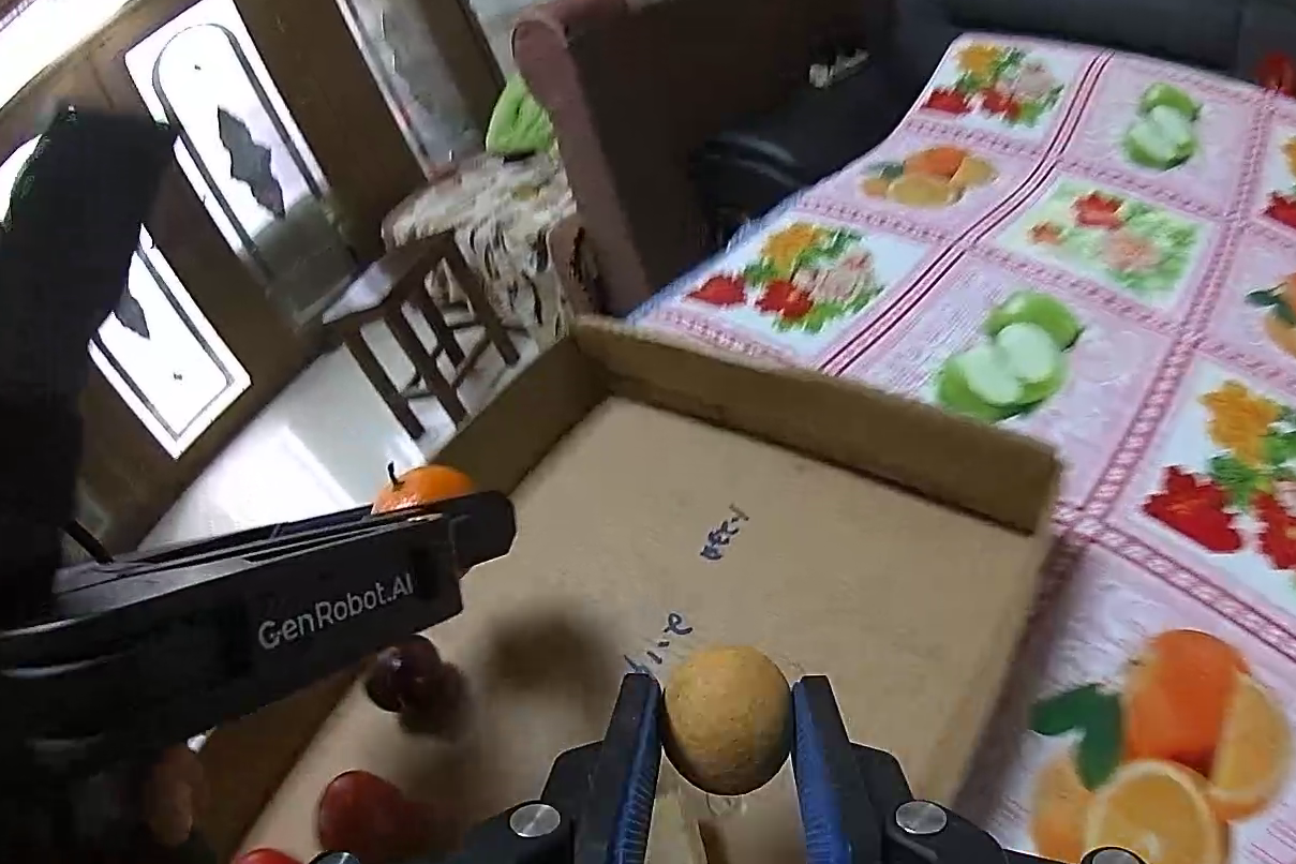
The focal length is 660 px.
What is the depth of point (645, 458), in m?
0.258
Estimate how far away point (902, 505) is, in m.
0.217
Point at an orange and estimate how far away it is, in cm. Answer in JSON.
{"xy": [1152, 809], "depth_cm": 13.8}
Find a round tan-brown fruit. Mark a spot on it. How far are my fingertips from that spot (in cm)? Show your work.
Where the fingertips would meet: pixel (726, 706), depth ≈ 12.9 cm
Round tan-brown fruit: pixel (730, 698), depth ≈ 10.8 cm
Ahead = object depth − fingertip depth = 10.8 − 12.9 = -2.1 cm
Right of the fingertips ≈ 0.0 cm
Down from the fingertips ≈ -0.7 cm
Straight-line distance = √(ahead² + right² + down²) = √((-2.1)² + 0.0² + (-0.7)²) = 2.2 cm
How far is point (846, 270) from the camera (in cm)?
31.5
